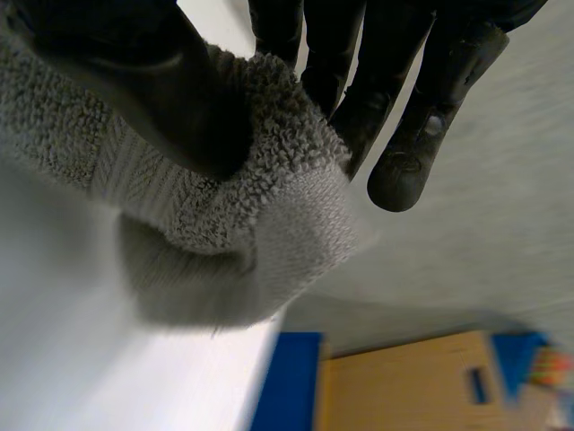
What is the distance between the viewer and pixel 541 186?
64.2 cm

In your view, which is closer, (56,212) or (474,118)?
(56,212)

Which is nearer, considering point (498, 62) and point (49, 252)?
point (49, 252)

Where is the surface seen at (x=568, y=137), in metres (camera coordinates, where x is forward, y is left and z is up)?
(0.592, -0.481, 0.126)

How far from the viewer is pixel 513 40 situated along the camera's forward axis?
1.809 feet

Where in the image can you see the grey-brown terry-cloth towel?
(268, 206)

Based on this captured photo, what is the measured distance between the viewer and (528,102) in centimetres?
58.3

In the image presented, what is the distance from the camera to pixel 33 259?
19.3cm

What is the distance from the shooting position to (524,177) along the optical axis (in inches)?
25.34

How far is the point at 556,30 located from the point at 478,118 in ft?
0.517

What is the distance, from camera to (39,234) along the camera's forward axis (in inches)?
7.83

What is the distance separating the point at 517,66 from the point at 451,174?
20.2cm

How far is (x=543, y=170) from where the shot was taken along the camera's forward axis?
0.628 metres

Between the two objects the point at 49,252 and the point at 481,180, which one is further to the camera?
the point at 481,180

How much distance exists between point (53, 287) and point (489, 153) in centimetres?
68.9

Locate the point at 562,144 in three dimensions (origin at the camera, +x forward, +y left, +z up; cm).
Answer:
(59.9, -47.8, 11.7)

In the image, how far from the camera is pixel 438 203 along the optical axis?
2.319 feet

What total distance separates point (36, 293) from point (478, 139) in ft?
2.236
